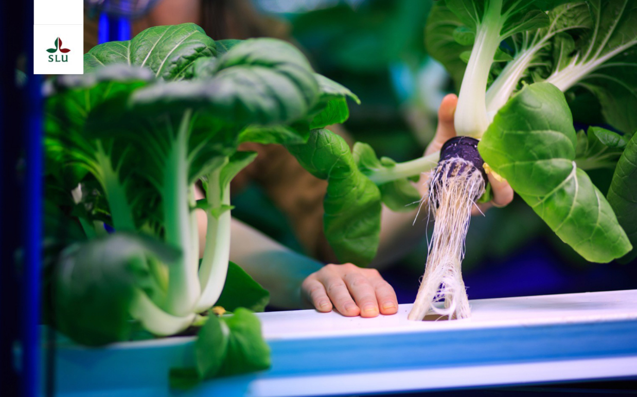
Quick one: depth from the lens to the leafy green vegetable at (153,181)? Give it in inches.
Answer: Close to 20.0 in.
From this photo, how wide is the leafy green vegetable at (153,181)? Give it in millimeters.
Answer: Around 271 mm, I'd say.
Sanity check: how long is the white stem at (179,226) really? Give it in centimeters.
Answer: 17.5 cm.
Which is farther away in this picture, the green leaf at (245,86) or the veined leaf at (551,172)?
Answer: The veined leaf, it's more distant.
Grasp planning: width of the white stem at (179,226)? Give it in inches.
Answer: It measures about 0.9 in.
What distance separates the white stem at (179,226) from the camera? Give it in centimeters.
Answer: It's about 50.5 cm away.
